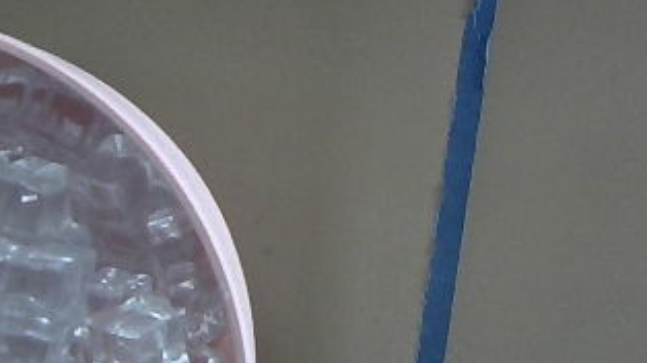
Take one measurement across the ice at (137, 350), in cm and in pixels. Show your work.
Physical size ≈ 2.7 cm
Endpoints: (91, 353), (184, 348)
Size in the image = √((184 − 91)² + (353 − 348)²) = 93 px
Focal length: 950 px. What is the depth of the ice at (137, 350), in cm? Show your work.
Distance = focal length × physical size / size in the image = 950 × 2.7 / 93 = 27.6 cm
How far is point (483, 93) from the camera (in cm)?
33.4
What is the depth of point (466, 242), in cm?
33.5
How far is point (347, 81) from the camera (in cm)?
33.5
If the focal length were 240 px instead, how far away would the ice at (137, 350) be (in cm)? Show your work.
Distance = focal length × physical size / size in the image = 240 × 2.7 / 93 = 7.0 cm
